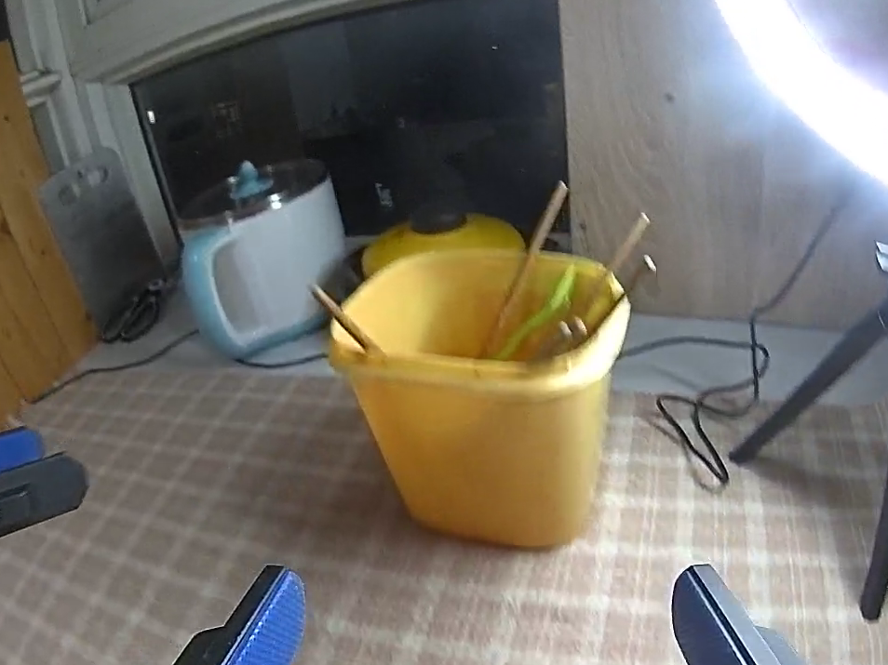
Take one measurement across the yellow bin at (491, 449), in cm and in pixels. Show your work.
Physical size ≈ 17.3 cm
Opposite edges: (439, 530), (493, 251)
Size in pixels = √((493 − 439)² + (530 − 251)²) = 284 px
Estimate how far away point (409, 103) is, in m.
0.570
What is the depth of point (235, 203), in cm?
49.2
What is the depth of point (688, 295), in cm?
51.2
